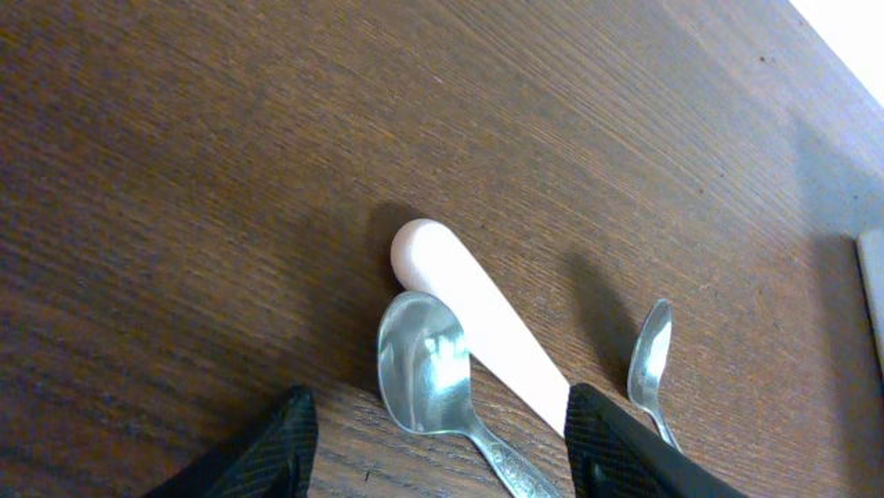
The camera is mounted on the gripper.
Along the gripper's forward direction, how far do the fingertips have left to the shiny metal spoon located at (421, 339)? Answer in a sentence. The approach depth from the fingertips to the shiny metal spoon located at (421, 339) is about 0.9 centimeters.
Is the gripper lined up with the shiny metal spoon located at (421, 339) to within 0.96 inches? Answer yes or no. yes
